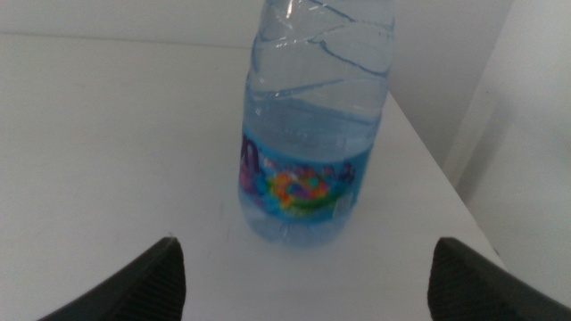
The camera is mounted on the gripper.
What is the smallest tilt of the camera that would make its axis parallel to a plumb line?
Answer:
53°
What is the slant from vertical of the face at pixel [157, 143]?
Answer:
90°
